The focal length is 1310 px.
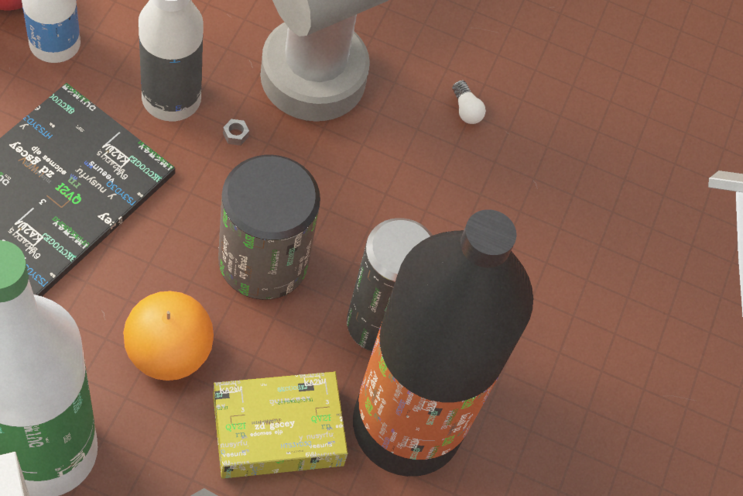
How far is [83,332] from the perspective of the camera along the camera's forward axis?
102.7cm

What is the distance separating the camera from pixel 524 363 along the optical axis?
1.06m

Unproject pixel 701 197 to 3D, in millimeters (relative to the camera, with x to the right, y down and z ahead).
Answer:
(294, -45, 1163)

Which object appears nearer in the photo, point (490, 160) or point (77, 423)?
point (77, 423)

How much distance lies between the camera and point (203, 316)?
38.95 inches

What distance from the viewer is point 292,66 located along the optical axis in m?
1.12

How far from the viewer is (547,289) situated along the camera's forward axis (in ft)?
3.60

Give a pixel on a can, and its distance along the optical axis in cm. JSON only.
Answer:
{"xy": [267, 225], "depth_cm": 96.7}

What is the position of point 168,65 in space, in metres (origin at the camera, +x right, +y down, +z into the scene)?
(-0.164, -0.147, 1.058)

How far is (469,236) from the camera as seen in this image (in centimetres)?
75.1

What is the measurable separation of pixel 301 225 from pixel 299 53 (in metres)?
0.20

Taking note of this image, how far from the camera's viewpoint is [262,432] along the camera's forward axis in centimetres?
97.6

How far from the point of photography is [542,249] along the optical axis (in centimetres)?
111.7

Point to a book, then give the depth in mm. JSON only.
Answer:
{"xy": [70, 183], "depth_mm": 1076}

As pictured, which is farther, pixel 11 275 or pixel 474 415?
pixel 474 415

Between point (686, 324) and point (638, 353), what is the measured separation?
0.05 metres

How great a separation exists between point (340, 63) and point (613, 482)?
414 millimetres

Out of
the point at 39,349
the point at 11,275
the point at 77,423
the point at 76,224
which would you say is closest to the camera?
the point at 11,275

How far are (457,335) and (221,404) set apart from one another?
10.14 inches
